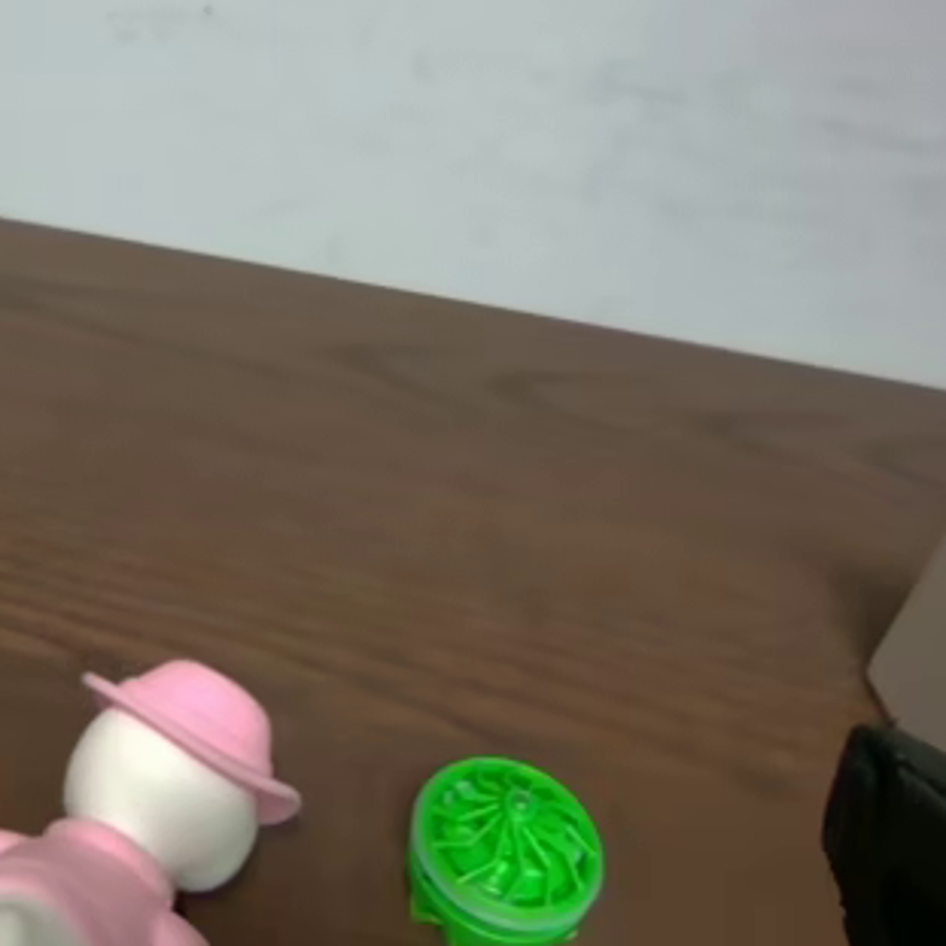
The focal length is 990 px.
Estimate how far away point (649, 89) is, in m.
0.529
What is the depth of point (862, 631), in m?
0.398
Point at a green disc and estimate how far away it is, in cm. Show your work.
Location: (503, 856)
Endpoints: (409, 863), (600, 863)
Span in the image = 600 - 409 = 191 px
Physical span ≈ 5.1 cm
Depth = focal length * physical span / span in the image = 990 * 5.1 / 191 = 26.4 cm
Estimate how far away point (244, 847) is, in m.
0.247
